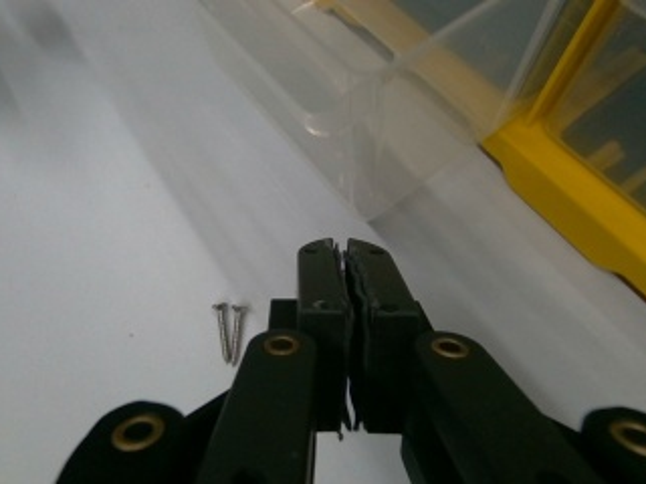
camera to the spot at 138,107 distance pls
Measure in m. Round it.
0.23 m
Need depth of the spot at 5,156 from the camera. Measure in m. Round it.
0.22 m
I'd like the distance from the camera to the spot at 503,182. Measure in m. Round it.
0.20 m
